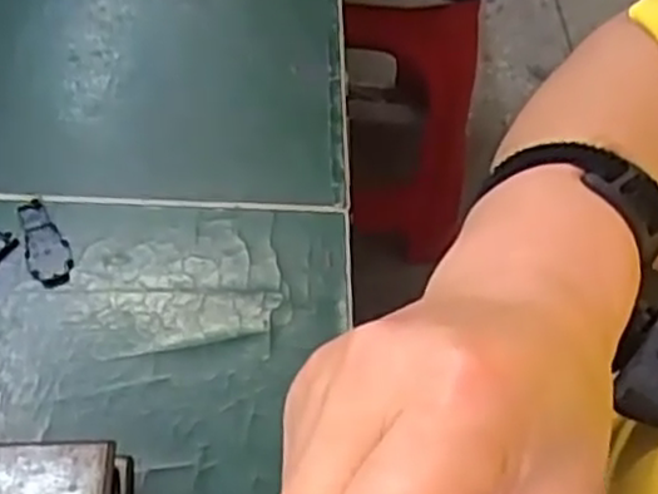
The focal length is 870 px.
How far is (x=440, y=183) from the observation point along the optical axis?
118.7cm

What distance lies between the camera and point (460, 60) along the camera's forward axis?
3.361 feet

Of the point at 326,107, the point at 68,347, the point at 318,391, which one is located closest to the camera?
the point at 318,391

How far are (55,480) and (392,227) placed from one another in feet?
3.335

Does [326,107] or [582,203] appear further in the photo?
[326,107]

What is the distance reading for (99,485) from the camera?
224 mm

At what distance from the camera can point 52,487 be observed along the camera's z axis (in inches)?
8.79

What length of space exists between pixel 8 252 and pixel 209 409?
102 mm

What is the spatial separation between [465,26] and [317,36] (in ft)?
1.996

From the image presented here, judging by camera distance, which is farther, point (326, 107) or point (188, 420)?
point (326, 107)

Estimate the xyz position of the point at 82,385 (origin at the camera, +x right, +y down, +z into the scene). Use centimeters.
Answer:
(-8.4, 4.7, 29.4)

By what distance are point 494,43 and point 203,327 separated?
1342 millimetres

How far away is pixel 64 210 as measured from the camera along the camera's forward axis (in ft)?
1.105

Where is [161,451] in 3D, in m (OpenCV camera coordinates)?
(-0.055, 0.067, 0.282)

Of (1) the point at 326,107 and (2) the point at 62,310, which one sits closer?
(2) the point at 62,310

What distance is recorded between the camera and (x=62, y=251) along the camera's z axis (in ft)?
1.067

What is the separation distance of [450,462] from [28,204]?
0.224 m

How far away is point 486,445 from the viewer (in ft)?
0.582

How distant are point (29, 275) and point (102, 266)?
2.7 cm

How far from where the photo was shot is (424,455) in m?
0.176

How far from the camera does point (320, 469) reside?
0.625 ft

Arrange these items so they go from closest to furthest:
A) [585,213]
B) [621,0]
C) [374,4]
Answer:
1. [585,213]
2. [374,4]
3. [621,0]

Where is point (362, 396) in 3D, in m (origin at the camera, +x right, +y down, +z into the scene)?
(0.007, 0.033, 0.190)
